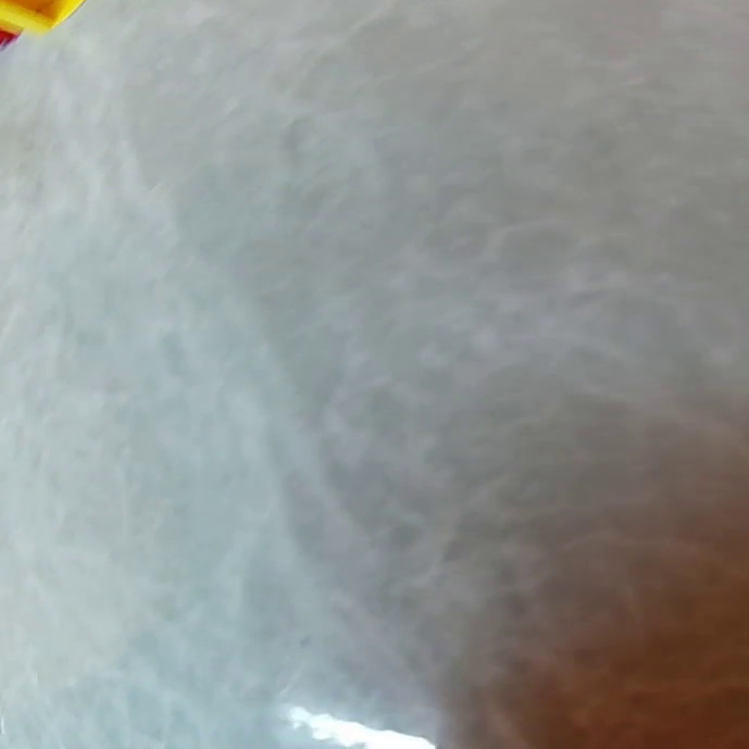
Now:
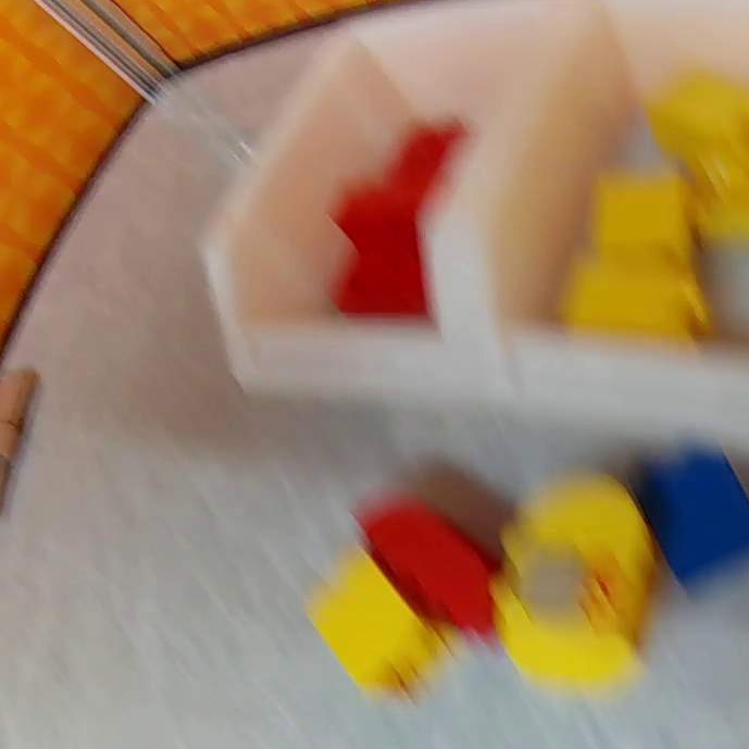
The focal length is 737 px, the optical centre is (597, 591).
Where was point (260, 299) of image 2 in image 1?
out of view
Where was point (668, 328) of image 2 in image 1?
out of view
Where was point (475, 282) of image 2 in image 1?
out of view
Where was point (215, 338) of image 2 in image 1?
out of view
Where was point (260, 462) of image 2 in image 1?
out of view
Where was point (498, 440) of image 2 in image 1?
out of view
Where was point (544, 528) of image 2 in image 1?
out of view
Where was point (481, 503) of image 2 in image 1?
out of view
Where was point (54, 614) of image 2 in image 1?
out of view
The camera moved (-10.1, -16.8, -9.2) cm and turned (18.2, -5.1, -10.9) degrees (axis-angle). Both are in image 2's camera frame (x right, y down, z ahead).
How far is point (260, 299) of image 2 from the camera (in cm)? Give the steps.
Same point in image 1: out of view, so can't triangulate
Depth by eye ≈ 26.0 cm
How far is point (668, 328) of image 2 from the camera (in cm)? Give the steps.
Same point in image 1: out of view, so can't triangulate
Depth by eye ≈ 22.0 cm
